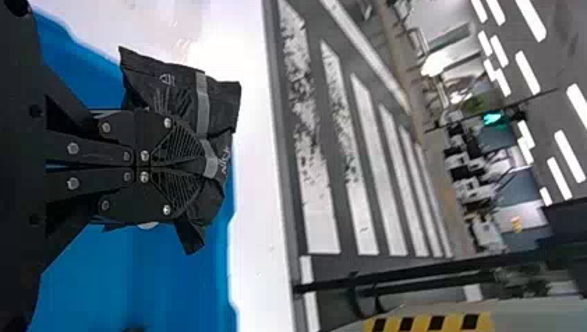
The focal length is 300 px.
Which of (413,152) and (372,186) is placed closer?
(372,186)

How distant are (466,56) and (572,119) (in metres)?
2.547

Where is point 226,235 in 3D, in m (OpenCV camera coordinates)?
(-0.065, 0.067, 0.294)

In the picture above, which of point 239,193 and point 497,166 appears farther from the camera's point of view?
point 497,166

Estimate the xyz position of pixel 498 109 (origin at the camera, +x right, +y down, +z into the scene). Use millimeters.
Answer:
(4335, -1196, 6280)

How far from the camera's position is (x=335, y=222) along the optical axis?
7.354 ft

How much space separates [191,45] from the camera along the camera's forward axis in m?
0.442

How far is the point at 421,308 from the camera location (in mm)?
2169

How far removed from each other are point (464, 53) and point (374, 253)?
603.2 cm

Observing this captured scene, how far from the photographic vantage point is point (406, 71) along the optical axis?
22.948ft

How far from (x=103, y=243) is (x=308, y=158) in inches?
77.84

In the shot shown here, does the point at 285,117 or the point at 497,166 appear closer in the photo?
the point at 285,117

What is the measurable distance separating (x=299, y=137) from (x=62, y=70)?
6.484ft

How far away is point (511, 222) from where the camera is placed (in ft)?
20.913

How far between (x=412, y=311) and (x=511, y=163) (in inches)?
228.34

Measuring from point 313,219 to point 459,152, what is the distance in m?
6.124

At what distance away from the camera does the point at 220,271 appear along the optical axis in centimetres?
27.6

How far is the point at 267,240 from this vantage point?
437 mm

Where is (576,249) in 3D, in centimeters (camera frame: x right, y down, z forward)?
(97.2, 28.5, 101.8)

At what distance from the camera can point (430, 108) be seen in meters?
6.894

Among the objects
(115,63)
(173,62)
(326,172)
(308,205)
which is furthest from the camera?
(326,172)

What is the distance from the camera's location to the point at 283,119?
2.106 meters

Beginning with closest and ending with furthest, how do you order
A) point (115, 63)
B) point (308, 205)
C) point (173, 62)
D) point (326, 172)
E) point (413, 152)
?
point (115, 63), point (173, 62), point (308, 205), point (326, 172), point (413, 152)
